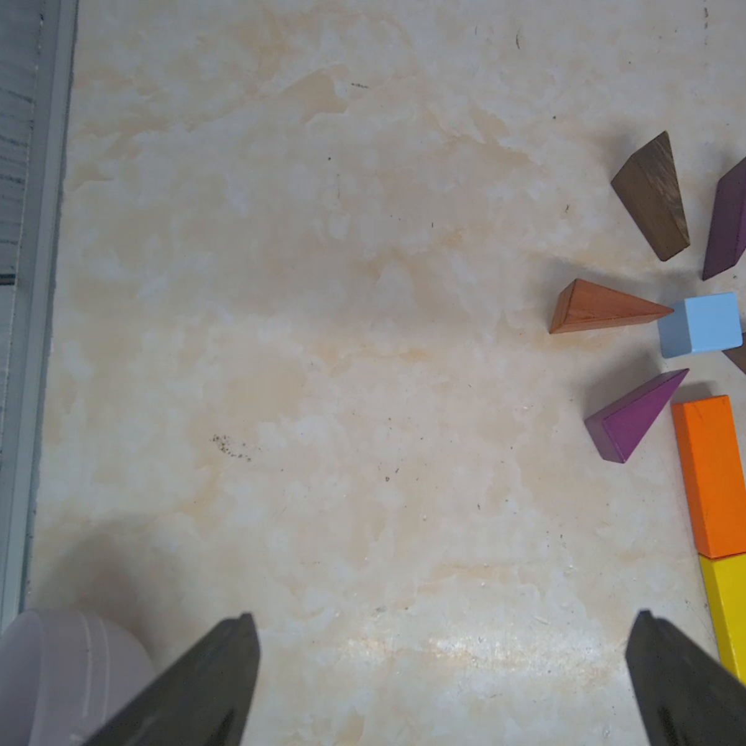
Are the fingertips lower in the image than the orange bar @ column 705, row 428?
yep

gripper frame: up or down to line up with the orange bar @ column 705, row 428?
down

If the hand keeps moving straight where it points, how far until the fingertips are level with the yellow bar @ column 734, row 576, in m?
~0.113m

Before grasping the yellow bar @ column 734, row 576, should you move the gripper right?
yep

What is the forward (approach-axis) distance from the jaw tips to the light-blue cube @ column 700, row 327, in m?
~0.163m

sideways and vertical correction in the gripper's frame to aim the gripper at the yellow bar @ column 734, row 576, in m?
0.179m to the right and 0.112m down

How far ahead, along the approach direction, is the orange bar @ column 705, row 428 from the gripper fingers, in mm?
~152mm

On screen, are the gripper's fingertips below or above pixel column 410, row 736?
above

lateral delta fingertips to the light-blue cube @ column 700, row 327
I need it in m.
0.151m to the right

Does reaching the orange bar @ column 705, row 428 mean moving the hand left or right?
right

